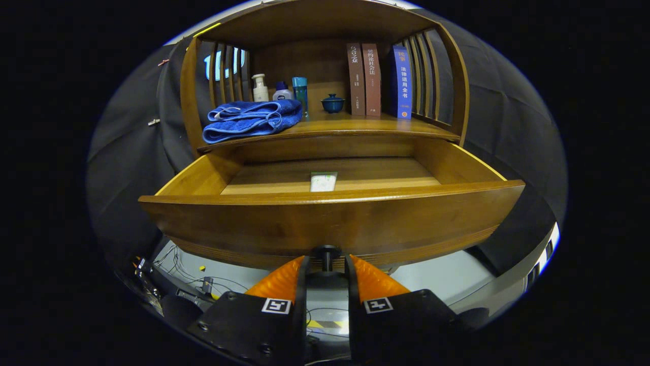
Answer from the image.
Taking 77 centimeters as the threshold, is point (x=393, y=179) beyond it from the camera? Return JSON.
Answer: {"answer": false}
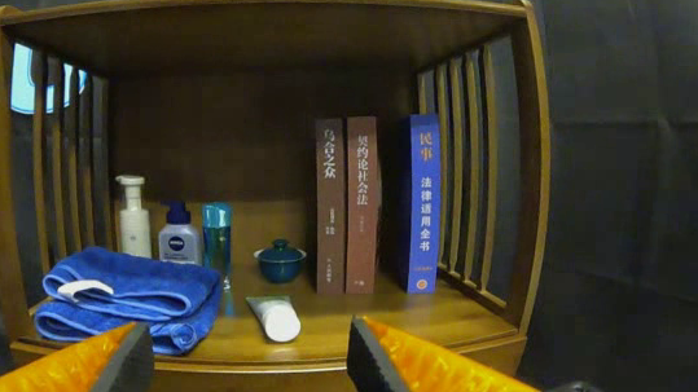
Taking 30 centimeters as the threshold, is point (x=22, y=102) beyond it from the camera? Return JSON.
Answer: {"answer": true}
